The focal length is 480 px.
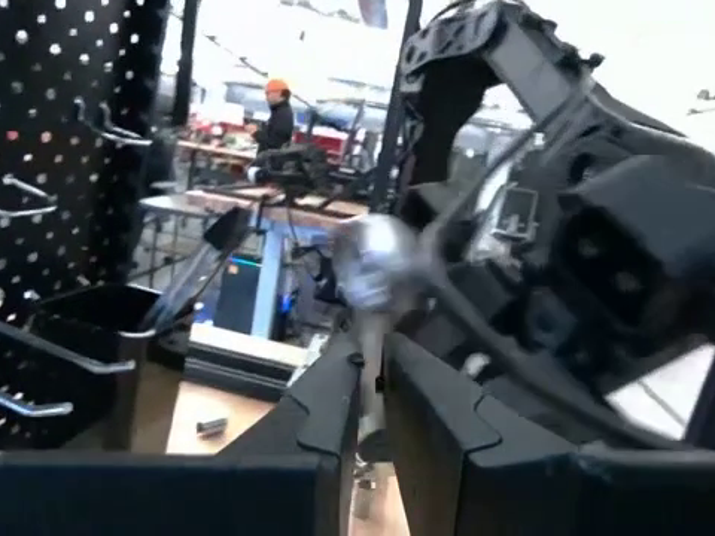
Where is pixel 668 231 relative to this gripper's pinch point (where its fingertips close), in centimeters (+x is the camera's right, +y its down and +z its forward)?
(9.6, -3.2, 5.0)

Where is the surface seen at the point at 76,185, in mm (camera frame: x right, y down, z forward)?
(-193, -57, 319)

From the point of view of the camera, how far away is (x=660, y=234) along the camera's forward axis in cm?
16.0

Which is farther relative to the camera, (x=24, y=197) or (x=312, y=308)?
(x=312, y=308)

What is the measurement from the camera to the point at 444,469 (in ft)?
0.218

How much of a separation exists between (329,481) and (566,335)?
175 mm

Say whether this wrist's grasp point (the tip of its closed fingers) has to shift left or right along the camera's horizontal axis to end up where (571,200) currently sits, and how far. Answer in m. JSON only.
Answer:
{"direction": "right", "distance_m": 0.074}

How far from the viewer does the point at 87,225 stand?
13.43 inches

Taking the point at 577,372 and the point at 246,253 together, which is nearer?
the point at 577,372

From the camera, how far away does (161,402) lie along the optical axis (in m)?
0.340

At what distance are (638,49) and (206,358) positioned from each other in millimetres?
4955

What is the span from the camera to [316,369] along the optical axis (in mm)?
84

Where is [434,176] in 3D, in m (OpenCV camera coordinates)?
(0.075, -0.091, 0.484)

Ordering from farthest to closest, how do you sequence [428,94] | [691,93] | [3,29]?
1. [691,93]
2. [428,94]
3. [3,29]

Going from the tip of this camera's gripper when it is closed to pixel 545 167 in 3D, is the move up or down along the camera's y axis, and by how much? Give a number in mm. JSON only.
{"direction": "up", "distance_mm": 78}

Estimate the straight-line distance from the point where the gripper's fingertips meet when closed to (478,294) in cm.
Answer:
10.3

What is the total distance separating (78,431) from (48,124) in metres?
0.198

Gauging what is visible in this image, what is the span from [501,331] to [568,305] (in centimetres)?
2.8

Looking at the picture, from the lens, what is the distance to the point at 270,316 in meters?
2.293

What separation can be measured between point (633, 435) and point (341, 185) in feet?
7.761

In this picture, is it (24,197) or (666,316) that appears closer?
(666,316)

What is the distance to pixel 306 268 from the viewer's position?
262.1cm

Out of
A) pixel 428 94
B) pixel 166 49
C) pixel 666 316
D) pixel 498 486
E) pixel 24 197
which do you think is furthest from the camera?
pixel 428 94

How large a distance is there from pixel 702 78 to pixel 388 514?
5.115 m

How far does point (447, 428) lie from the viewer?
0.215 feet

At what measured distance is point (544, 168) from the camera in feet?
0.940

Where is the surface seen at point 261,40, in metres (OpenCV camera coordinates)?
(-0.914, -2.154, 4.528)
